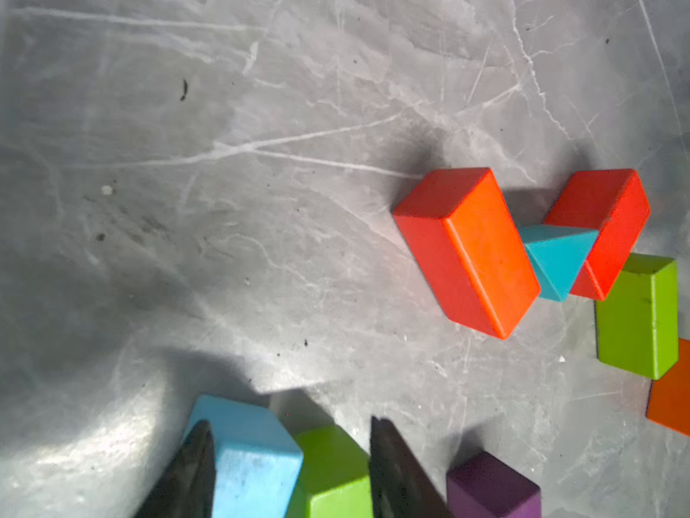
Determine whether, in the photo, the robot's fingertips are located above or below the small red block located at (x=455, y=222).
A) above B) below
B) below

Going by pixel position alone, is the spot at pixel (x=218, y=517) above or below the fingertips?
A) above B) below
B) below

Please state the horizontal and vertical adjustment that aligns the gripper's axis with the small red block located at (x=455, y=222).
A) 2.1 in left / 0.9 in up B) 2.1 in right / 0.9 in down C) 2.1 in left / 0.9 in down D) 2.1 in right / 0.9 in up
D) 2.1 in right / 0.9 in up

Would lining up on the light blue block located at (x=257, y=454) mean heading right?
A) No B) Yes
A) No

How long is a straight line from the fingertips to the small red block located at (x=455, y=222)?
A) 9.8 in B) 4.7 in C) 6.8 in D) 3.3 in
D) 3.3 in

